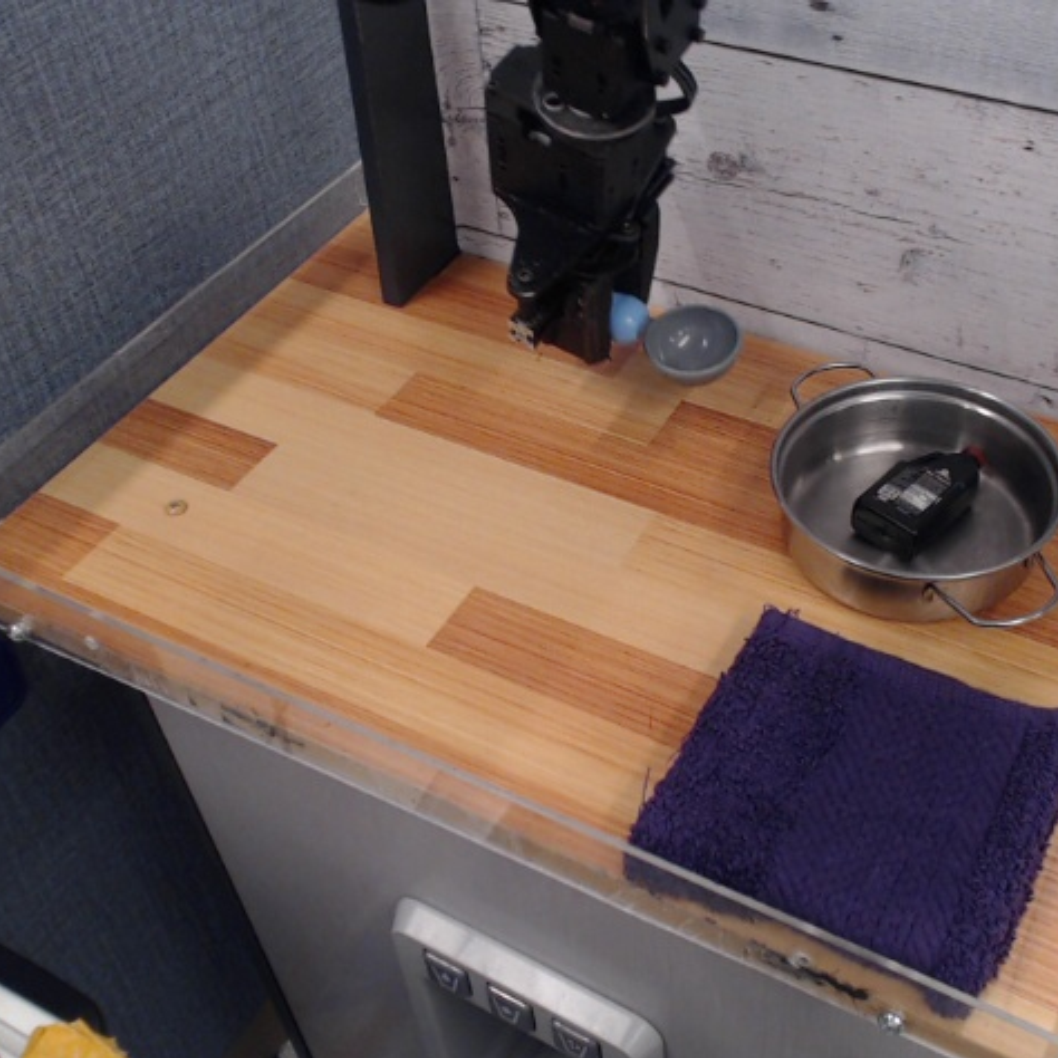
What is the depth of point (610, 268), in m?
0.526
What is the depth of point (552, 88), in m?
0.433
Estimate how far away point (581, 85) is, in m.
0.426
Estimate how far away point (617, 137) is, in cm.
43.2
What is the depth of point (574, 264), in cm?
47.4
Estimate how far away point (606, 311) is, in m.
0.496
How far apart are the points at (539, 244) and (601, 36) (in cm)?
7.9
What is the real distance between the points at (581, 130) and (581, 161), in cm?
1.9
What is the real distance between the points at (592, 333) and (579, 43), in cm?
11.2
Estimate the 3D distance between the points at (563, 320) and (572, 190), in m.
0.061
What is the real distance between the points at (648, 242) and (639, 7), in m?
0.119
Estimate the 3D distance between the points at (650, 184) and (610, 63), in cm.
9.6
